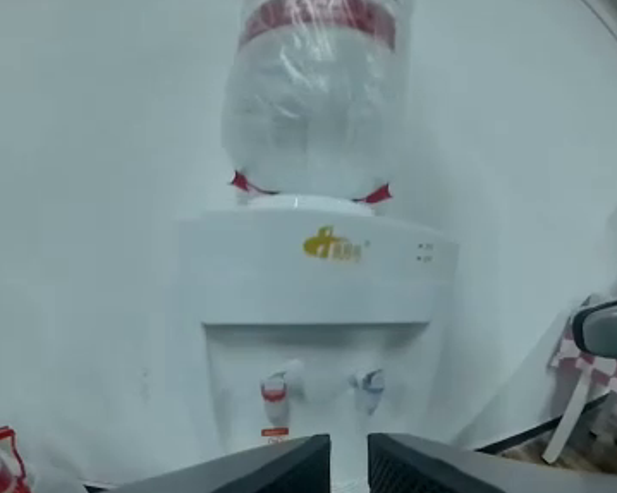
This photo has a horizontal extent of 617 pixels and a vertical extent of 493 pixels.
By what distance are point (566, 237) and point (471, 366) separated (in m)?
0.54

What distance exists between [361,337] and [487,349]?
0.62m

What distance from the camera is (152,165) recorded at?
0.45 m

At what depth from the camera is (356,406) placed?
0.28m

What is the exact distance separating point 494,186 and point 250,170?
23.13 inches

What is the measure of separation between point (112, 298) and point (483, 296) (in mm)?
870

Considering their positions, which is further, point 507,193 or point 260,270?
point 507,193

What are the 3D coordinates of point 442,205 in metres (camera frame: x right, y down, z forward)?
(0.299, -0.105, 0.553)

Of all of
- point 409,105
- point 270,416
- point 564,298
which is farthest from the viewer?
point 564,298

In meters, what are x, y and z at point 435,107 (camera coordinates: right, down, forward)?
(0.269, -0.324, 0.531)

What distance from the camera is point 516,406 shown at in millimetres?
670

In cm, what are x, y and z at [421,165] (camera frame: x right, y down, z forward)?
(23.8, -18.3, 53.6)

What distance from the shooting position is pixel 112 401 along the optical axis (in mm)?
467

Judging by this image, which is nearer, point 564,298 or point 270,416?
point 270,416

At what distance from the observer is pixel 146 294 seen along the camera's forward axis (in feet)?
1.54

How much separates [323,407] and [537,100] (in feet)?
3.12

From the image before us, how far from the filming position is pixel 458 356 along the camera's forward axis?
60.3 cm

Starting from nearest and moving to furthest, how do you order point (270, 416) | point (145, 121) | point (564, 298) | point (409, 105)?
point (270, 416)
point (145, 121)
point (409, 105)
point (564, 298)

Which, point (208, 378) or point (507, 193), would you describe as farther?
point (507, 193)

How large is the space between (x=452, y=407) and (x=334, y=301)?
0.73 metres

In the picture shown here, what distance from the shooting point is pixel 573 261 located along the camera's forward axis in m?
0.63

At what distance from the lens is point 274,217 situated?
21.5 cm

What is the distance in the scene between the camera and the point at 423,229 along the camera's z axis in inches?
9.67
